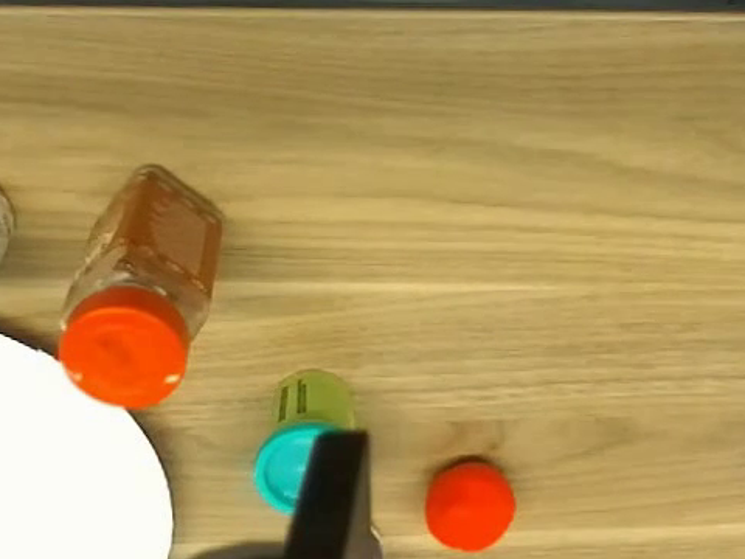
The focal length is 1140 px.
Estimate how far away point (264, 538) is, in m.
0.596
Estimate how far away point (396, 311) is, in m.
0.528
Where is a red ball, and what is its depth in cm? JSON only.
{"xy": [471, 506], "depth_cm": 54.8}
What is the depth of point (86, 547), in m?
0.584
